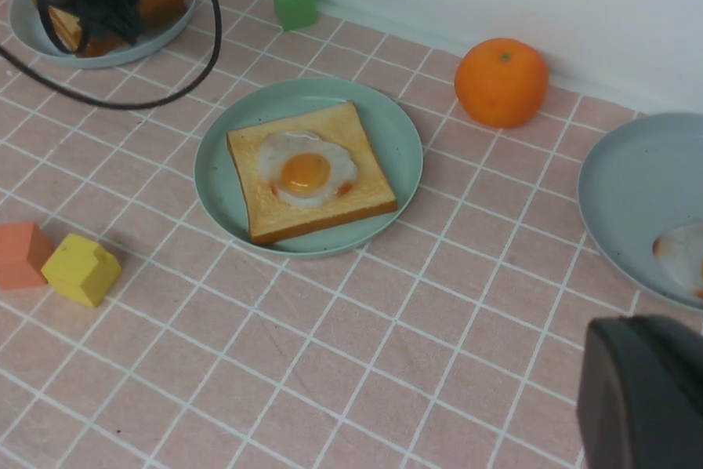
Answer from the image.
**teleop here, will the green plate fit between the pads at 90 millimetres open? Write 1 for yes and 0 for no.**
0

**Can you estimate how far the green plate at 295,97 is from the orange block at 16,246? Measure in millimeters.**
264

